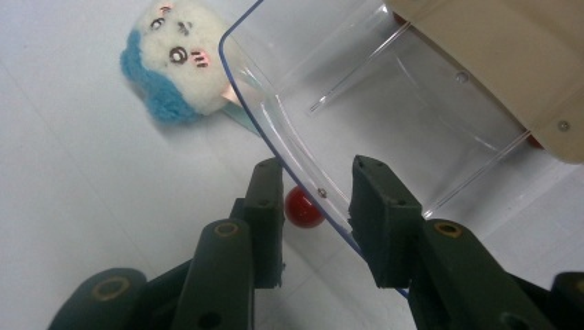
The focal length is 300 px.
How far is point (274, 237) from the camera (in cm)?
7.4
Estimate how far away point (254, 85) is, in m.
0.164
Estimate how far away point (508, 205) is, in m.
0.145
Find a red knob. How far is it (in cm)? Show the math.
Position in the image: (303, 206)
Edges: (287, 194), (313, 227)
Size in pixels = √((313 - 287)² + (227 - 194)²) = 42 px
Real size ≈ 1.4 cm
Distance = focal length × real size / size in pixels = 300 × 1.4 / 42 = 10.0 cm
